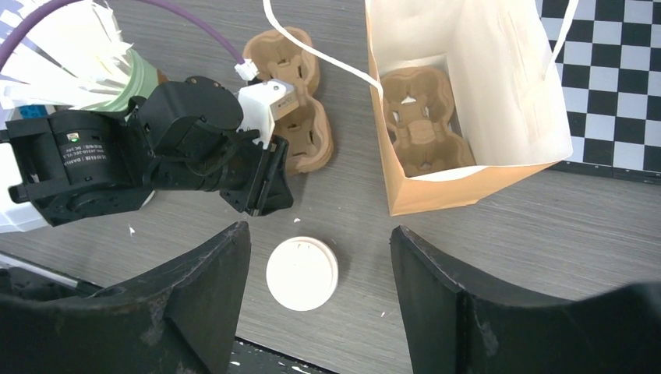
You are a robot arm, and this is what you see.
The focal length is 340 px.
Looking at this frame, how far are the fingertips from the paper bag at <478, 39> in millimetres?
about 320 mm
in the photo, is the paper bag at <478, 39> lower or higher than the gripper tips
higher
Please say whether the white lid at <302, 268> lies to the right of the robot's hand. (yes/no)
no
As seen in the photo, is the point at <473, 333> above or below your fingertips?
below
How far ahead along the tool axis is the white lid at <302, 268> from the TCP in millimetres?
about 108 mm
